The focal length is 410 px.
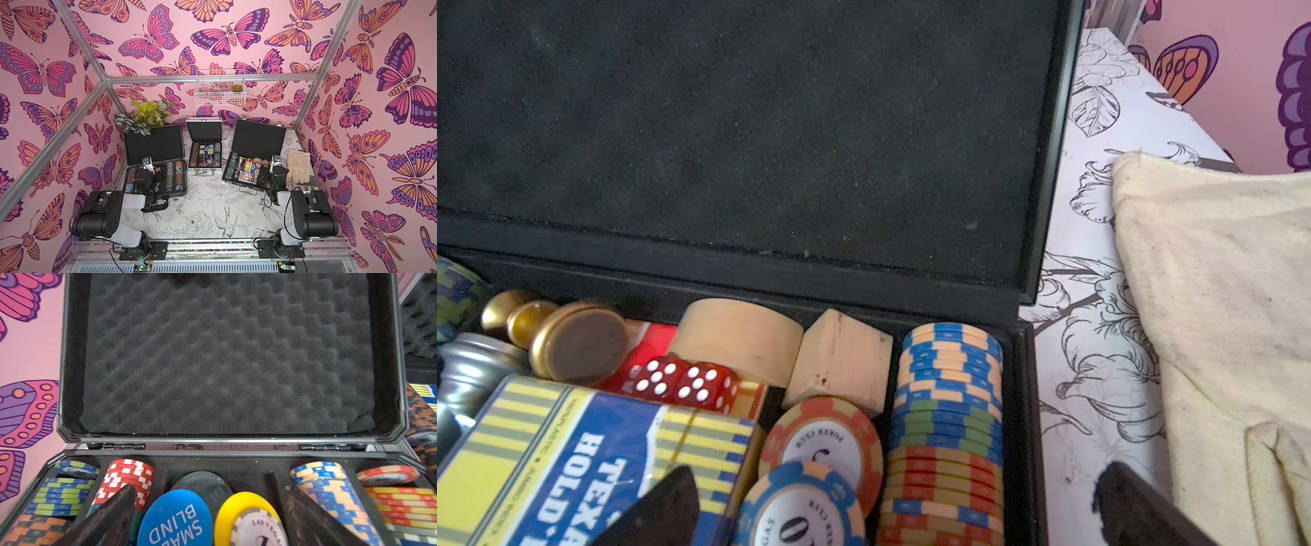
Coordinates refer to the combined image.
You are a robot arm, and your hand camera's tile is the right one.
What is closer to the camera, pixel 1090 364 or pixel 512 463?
pixel 512 463

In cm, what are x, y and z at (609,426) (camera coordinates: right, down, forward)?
(-8.4, 4.5, 13.7)

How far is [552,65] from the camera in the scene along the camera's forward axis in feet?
0.621

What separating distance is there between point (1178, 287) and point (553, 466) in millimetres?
254

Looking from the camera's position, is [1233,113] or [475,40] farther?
[1233,113]

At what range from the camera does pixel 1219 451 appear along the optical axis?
0.146 meters

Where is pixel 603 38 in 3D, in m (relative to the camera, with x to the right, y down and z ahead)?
(-0.118, -0.096, 0.182)

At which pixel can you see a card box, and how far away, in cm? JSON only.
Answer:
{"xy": [535, 491], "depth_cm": 12.7}

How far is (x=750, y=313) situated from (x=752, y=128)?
0.076 meters

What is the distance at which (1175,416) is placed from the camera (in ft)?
0.509

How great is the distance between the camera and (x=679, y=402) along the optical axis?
5.74 inches

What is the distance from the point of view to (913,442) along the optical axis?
131 millimetres

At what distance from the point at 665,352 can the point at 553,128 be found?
0.115 meters

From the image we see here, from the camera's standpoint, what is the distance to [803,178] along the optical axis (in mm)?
181

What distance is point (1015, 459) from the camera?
0.140 meters

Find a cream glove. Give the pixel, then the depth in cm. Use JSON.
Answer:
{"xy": [1269, 310], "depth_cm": 17.5}

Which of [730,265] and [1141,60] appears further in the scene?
[1141,60]

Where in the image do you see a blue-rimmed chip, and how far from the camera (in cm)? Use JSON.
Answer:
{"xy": [798, 535], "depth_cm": 12.3}

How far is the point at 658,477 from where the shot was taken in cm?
12.8

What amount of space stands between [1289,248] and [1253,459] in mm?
126
